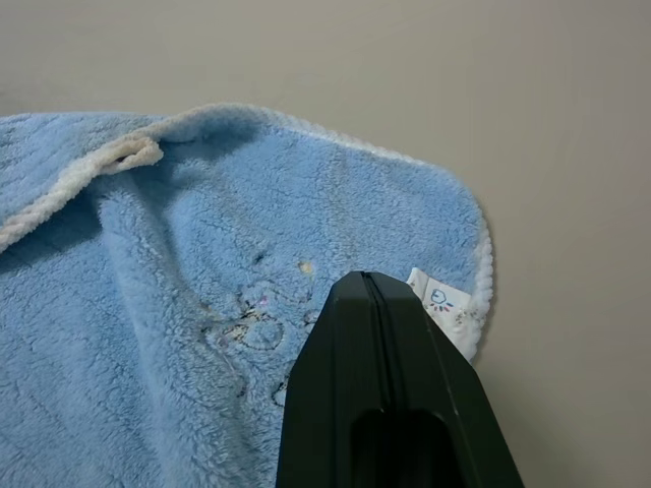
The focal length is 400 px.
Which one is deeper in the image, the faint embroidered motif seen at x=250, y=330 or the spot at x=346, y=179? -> The spot at x=346, y=179
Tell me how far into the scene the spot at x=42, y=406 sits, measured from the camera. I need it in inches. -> 4.5 in
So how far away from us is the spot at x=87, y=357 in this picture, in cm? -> 11.9 cm
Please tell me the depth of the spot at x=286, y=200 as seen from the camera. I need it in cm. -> 15.9 cm
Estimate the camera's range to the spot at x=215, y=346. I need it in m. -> 0.115 m
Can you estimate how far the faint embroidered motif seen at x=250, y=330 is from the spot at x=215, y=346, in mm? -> 12 mm
